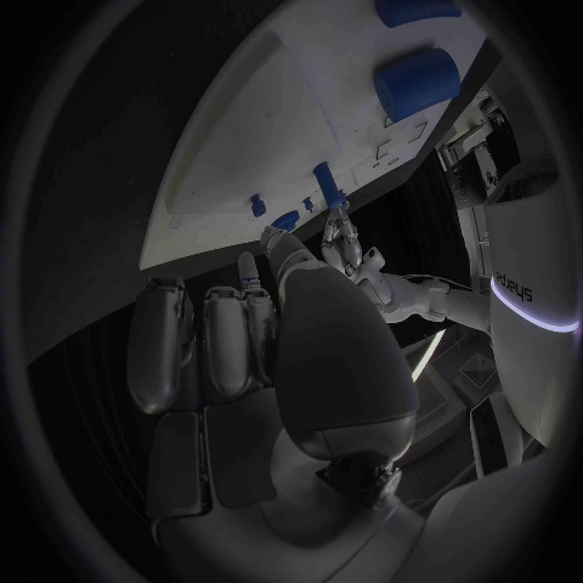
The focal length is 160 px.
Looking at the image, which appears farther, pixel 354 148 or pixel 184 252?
pixel 184 252

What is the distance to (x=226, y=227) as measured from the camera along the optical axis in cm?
20.9

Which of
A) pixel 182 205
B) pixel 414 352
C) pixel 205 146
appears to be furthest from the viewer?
pixel 414 352

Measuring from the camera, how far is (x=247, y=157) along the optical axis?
9.0 cm

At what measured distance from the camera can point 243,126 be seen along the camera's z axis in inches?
2.63

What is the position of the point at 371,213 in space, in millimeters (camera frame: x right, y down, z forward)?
(641, -477, 1107)

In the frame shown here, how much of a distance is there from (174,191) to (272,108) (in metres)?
0.074

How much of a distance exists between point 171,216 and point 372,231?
4.175ft

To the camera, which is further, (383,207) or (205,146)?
(383,207)

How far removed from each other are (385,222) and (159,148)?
1.424 m

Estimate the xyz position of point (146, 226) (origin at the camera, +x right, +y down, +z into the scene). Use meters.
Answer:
(-0.129, -0.047, 0.111)

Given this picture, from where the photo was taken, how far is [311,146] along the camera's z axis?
11.0 centimetres

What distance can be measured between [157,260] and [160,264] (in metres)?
0.017

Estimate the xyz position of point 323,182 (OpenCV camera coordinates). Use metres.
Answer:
(0.036, -0.086, 0.146)

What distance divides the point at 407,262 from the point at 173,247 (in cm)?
154.0

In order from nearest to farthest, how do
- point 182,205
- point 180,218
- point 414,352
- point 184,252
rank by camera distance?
1. point 182,205
2. point 180,218
3. point 184,252
4. point 414,352

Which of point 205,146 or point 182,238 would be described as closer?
point 205,146

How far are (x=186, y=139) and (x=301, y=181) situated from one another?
123 millimetres

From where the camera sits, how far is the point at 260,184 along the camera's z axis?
0.128m

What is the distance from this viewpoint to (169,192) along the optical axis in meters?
0.088

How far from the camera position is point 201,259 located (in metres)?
0.266

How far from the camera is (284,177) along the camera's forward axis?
5.47 inches

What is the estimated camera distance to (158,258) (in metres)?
0.161
